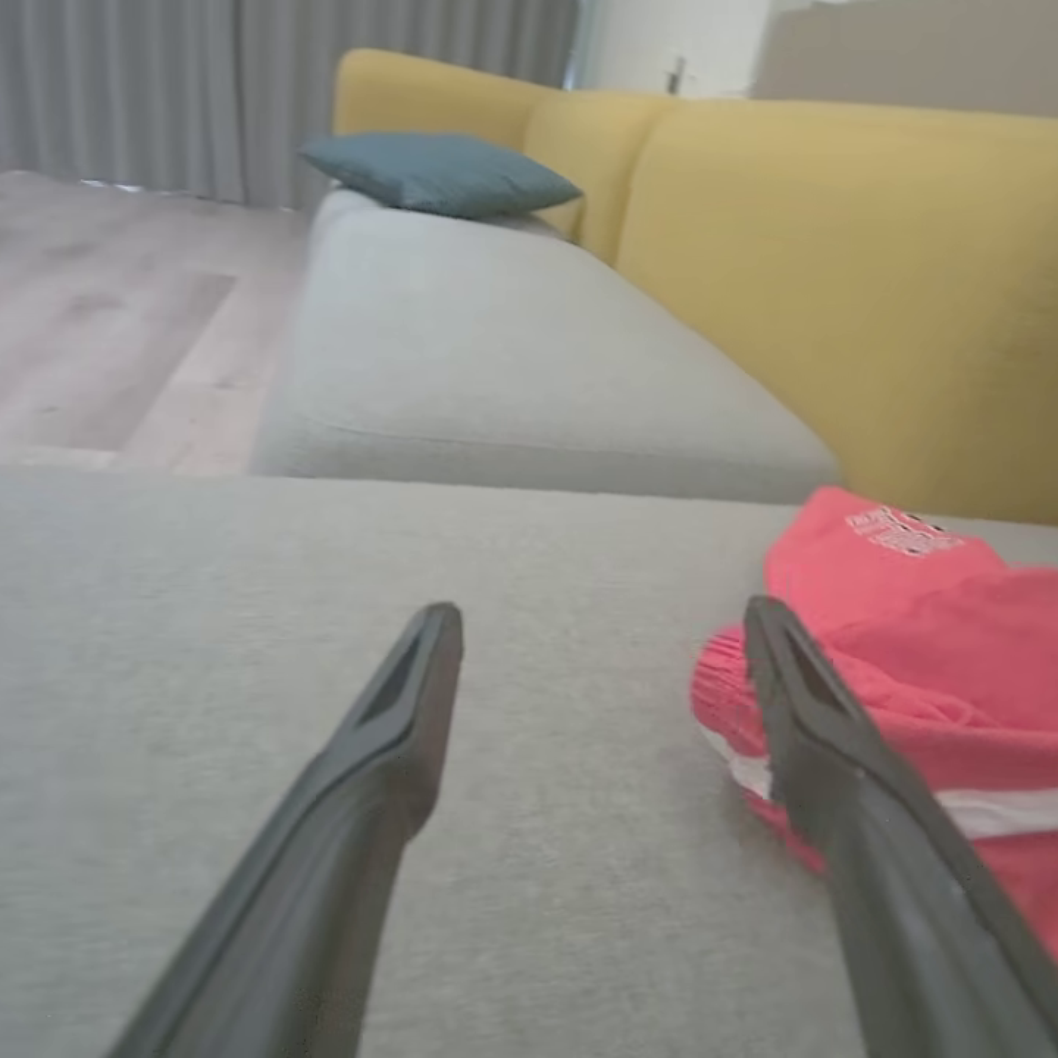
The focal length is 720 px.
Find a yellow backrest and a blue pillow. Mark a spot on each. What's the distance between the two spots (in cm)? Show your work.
Yellow backrest: pixel (936, 293), depth ≈ 69.1 cm
Blue pillow: pixel (435, 174), depth ≈ 150.4 cm
Difference in the image plane ≈ 87.1 cm
Depth difference = 150.4 - 69.1 = 81.3 cm
Distance = sqrt(difference in the image plane^2 + depth difference^2) = sqrt(87.1^2 + 81.3^2) = 119.1 cm
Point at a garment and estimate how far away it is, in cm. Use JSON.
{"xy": [1054, 692], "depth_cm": 26.0}
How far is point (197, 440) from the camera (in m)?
1.20
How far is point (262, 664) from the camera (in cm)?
26.5
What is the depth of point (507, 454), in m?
0.61
